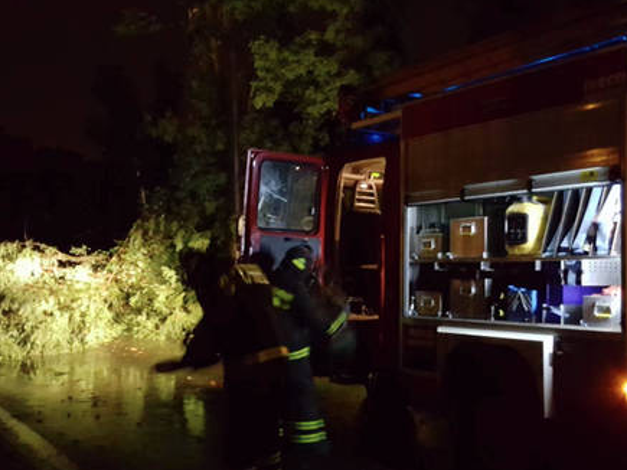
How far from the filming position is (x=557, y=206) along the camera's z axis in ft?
18.2

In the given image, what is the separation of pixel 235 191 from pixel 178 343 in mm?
2929

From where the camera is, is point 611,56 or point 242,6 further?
point 242,6

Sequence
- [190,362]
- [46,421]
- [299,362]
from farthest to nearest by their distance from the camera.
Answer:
[46,421] > [299,362] > [190,362]

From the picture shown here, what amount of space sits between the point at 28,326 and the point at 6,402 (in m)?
4.28

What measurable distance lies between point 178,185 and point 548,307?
36.2 ft

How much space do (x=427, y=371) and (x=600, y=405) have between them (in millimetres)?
1642

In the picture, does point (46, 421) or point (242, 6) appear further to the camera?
point (242, 6)

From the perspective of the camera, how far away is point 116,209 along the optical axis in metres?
29.5

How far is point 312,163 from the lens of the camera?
7.86 metres

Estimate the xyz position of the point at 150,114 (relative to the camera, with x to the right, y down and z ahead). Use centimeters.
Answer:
(-327, -242, 1656)

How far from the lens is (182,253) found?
632 inches

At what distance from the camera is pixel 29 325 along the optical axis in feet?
44.3

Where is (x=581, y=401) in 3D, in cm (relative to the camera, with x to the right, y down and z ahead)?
(163, 101, 489)

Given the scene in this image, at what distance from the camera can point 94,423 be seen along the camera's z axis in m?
8.21

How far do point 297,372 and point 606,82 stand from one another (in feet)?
8.97

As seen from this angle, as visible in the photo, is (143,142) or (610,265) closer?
(610,265)

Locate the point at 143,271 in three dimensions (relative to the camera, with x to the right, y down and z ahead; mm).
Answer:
(-3173, 687, 15402)

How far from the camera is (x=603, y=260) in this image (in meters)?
5.27

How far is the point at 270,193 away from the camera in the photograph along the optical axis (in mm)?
7789

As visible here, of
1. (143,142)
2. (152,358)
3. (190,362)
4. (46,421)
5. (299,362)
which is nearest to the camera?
(190,362)

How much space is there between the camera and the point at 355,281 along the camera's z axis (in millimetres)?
7923

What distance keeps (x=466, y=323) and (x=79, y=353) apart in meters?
9.45
